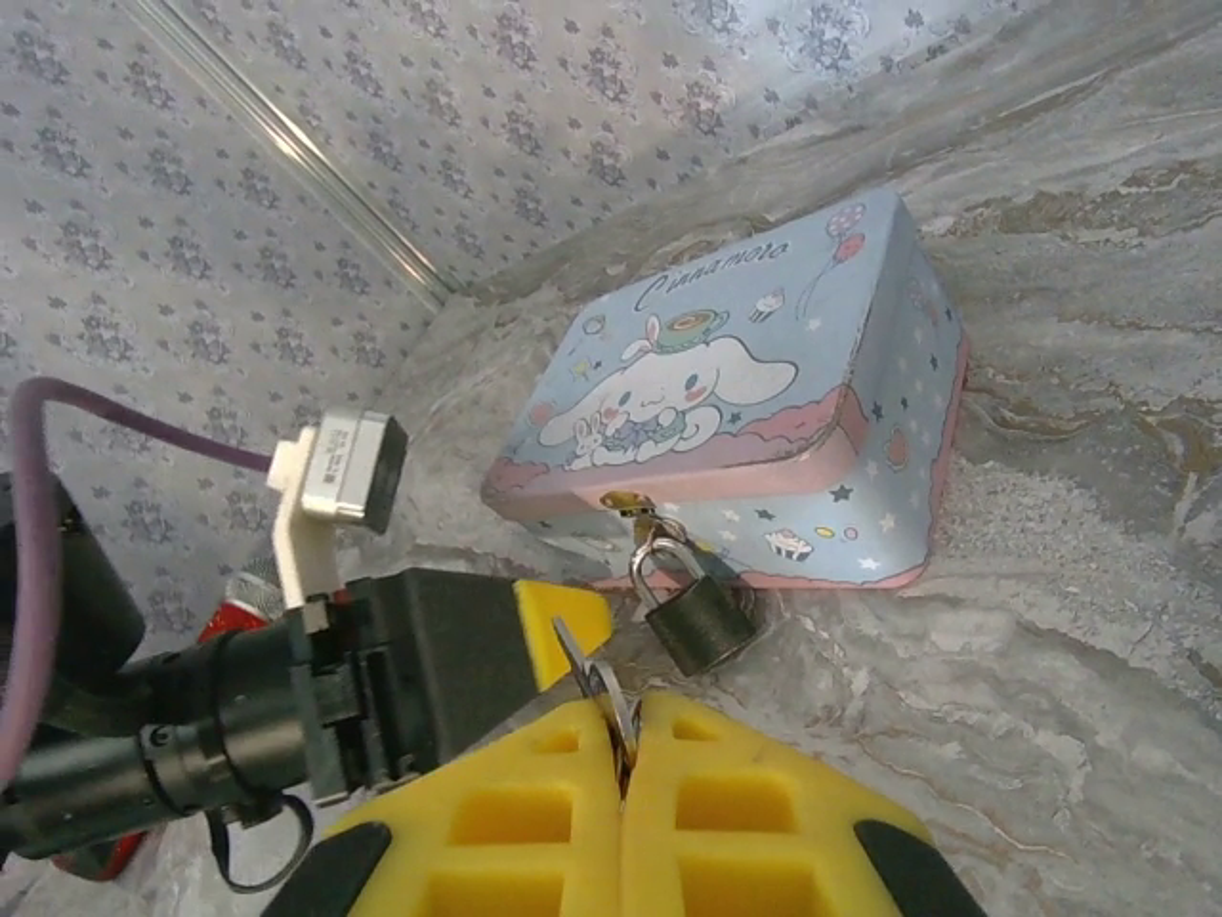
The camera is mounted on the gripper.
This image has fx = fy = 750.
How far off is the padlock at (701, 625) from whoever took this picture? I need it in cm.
roughly 26.9 cm
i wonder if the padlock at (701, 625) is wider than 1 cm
yes
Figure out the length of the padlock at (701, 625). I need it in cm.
roughly 5.1 cm
